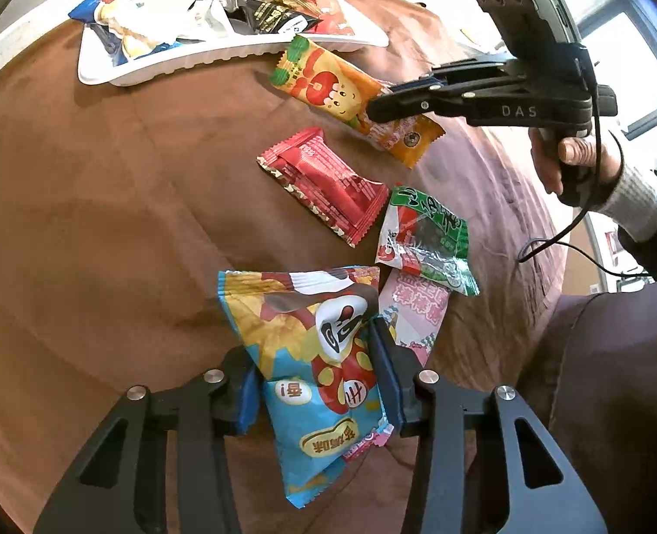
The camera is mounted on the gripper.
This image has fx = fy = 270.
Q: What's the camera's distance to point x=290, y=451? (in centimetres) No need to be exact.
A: It's roughly 8 cm from the lens.
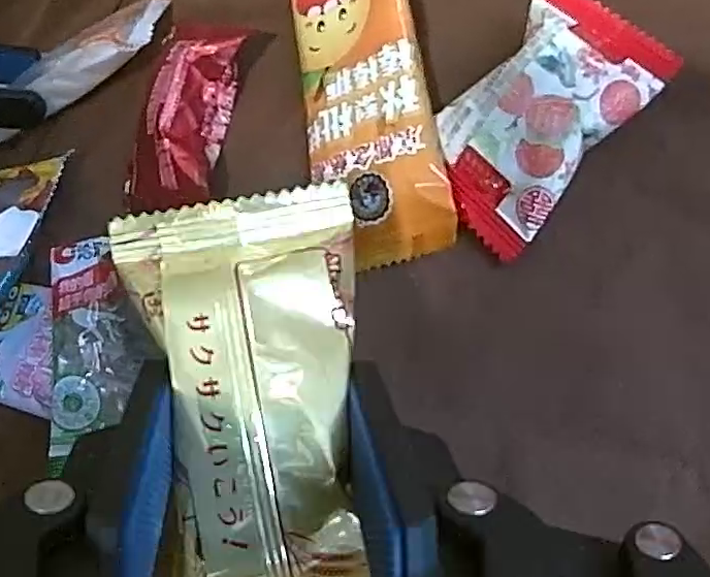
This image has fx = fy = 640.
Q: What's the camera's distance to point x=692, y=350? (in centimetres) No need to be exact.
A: It's roughly 14 cm from the lens.
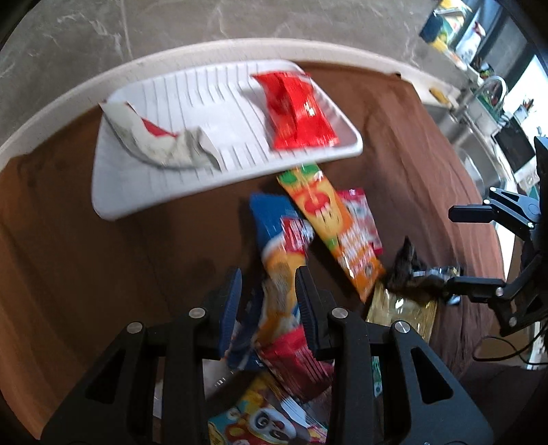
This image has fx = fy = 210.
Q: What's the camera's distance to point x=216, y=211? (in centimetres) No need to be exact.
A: It's roughly 19 cm from the lens.
